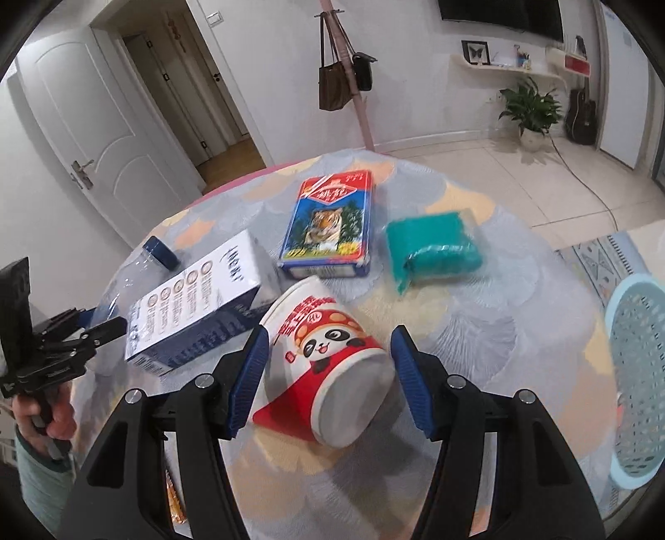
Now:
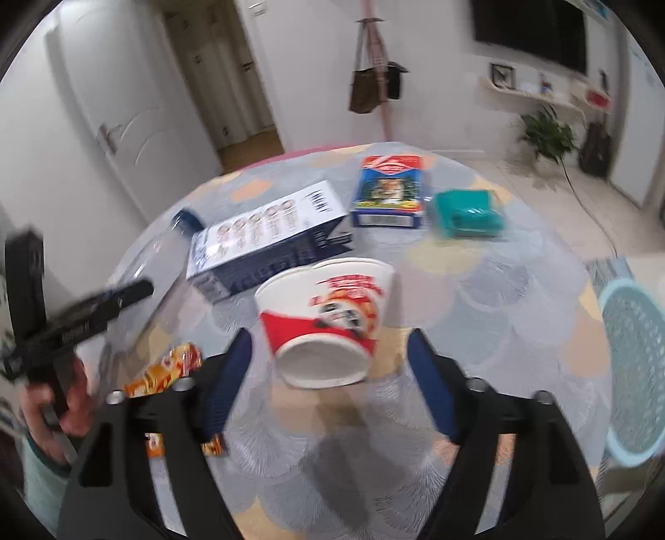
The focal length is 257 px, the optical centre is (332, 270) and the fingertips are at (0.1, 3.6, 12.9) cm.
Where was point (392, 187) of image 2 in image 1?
[330, 223]
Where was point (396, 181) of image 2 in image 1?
[335, 213]
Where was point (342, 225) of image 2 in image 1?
[262, 294]
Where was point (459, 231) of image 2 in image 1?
[418, 279]
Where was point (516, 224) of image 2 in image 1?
[500, 248]
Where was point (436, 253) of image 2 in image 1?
[390, 311]
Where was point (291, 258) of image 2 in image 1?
[219, 330]
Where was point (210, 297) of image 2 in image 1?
[155, 372]
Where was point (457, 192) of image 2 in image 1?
[414, 222]
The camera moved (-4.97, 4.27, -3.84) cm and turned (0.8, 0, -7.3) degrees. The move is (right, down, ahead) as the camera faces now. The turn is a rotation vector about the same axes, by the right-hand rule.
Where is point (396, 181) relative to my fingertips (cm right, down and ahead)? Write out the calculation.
Same point in image 1: (335, 213)
Lens distortion: too large to triangulate
Depth ≈ 21.3 cm
Right of the camera ≈ 5.7 cm
Down from the camera ≈ -7.9 cm
From the fingertips = (right, down, depth) - fingertips = (5.7, -7.9, 21.3) - (0.1, 3.6, 12.9) = (5.6, -11.5, 8.4) cm
Between the fingers? no
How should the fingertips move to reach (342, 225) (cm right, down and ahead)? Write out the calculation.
Same point in image 1: (262, 294)
Lens distortion: small
Corrected for the turn = (262, 294) rotated by (-0.8, 0, 7.3) degrees = (259, 289)
Parallax in x = 259 - 342 = -83 px
Pixels from centre = 259 - 332 = -73 px
Depth = (focal length × move right - pixels from centre × move ahead) / parallax = (257 × (-4.97) - (-73) × (-3.84)) / (-83) = (-1277.29 - 280.32) / (-83) = -1557.61 / (-83) = 18.8 cm
Right of the camera = (x - centre x) × depth / focal length = (342 - 332) × 18.8 / 257 = 0.7 cm
Down from the camera = (y - centre y) × depth / focal length = (225 - 270) × 18.8 / 257 = -3.3 cm
From the fingertips = (right, down, depth) - fingertips = (0.7, -3.3, 18.8) - (0.1, 3.6, 12.9) = (0.6, -6.9, 5.9) cm
Between the fingers? no
